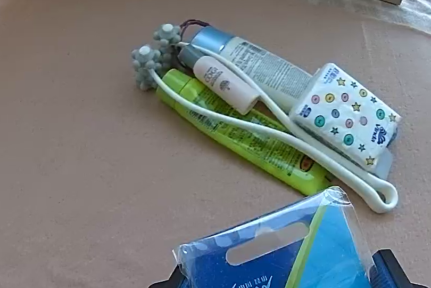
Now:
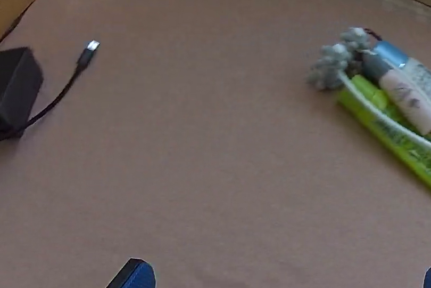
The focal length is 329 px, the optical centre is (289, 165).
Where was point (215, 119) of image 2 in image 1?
[56, 139]
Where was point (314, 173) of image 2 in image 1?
[136, 172]
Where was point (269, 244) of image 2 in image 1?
[100, 243]
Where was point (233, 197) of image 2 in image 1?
[70, 206]
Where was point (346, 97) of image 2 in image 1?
[161, 93]
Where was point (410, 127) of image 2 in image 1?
[228, 109]
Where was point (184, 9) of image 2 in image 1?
[39, 40]
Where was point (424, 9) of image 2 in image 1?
out of view
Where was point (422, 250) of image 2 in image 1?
hidden
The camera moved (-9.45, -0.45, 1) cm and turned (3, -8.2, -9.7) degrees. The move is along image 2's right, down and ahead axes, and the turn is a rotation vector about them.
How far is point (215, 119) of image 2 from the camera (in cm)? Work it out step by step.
Same point in image 1: (56, 139)
Lens distortion: too large to triangulate
Estimated depth ≈ 22.7 cm
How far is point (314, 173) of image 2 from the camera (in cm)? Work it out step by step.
Same point in image 1: (136, 172)
Lens distortion: too large to triangulate
Estimated depth ≈ 22.2 cm
